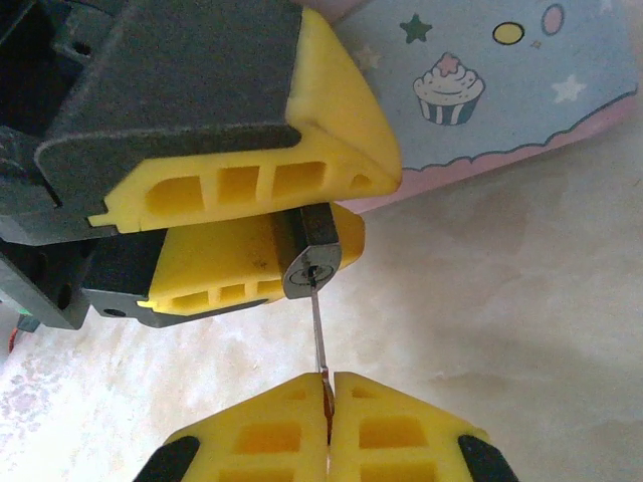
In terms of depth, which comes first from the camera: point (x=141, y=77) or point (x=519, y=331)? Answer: point (x=141, y=77)
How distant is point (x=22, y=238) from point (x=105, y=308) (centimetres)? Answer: 4.3
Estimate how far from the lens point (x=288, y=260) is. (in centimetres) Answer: 9.9
